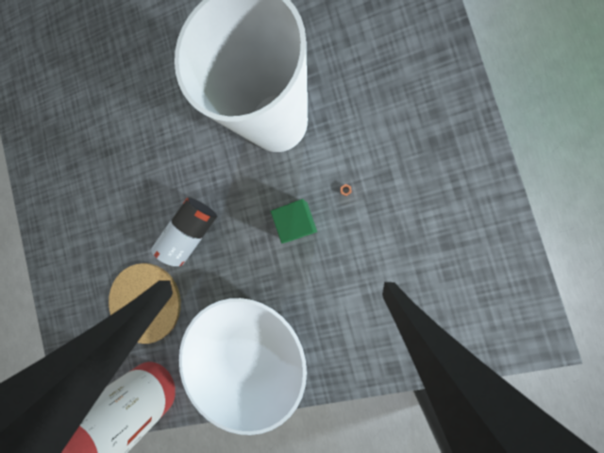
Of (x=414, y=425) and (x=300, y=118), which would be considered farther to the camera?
(x=414, y=425)

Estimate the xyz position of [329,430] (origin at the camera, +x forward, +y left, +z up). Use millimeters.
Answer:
(816, -97, -709)

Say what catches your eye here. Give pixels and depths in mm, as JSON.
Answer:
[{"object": "battery", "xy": [183, 232], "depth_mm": 218}, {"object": "cup", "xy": [246, 69], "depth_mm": 198}, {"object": "coaster", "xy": [136, 285], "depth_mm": 256}, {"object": "bottle", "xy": [125, 411], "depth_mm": 200}, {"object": "bowl", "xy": [243, 366], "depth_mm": 235}, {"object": "nut", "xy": [345, 186], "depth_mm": 220}]

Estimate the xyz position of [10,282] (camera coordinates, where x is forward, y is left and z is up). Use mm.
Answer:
(1052, 1303, -251)

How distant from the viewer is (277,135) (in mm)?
184

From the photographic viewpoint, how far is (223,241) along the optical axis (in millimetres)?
245

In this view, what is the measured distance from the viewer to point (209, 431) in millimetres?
889

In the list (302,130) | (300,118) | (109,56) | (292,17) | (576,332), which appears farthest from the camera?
(576,332)

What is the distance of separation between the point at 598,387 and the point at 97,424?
1194 millimetres

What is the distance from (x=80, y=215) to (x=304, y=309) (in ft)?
0.919

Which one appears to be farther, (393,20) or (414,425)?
(414,425)

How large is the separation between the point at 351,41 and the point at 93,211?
0.333m

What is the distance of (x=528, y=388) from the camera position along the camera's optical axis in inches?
28.37

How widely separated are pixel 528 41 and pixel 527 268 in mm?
961

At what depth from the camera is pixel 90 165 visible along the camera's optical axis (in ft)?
0.896

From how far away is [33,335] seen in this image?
1.028 metres

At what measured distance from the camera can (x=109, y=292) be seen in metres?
0.266

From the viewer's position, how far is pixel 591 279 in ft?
2.291
